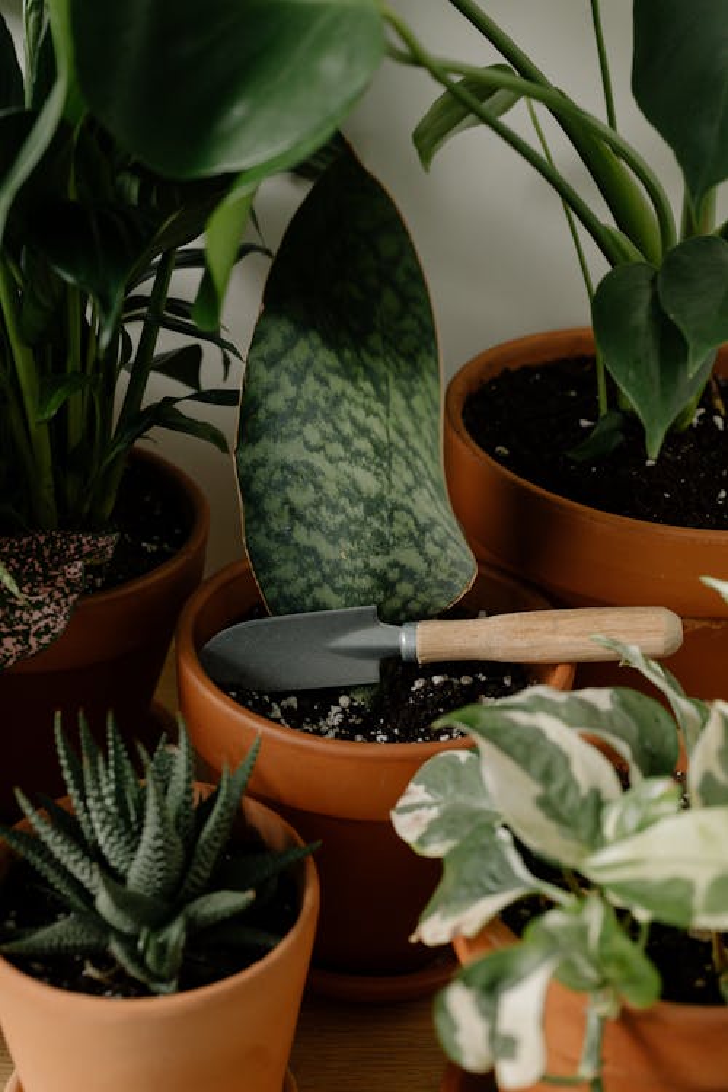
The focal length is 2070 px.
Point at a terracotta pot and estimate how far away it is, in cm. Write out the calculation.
Pixel: (329, 795)
Edges: (229, 568), (417, 992)
Size in pixels = sqrt((417 - 229)^2 + (992 - 568)^2) = 464 px
True size ≈ 20.1 cm
Distance = focal length * true size / size in pixels = 2070 * 20.1 / 464 = 89.7 cm
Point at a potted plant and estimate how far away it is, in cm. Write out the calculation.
Pixel: (345, 551)
Edges: (345, 155), (345, 993)
Size in pixels = 993 - 155 = 838 px
True size ≈ 36.4 cm
Distance = focal length * true size / size in pixels = 2070 * 36.4 / 838 = 89.9 cm
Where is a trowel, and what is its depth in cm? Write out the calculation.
Pixel: (422, 641)
Edges: (200, 654), (680, 628)
Size in pixels = sqrt((680 - 200)^2 + (654 - 628)^2) = 481 px
True size ≈ 21.3 cm
Distance = focal length * true size / size in pixels = 2070 * 21.3 / 481 = 91.7 cm
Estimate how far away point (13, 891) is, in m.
0.839
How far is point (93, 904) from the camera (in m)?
0.809
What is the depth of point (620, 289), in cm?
89.8
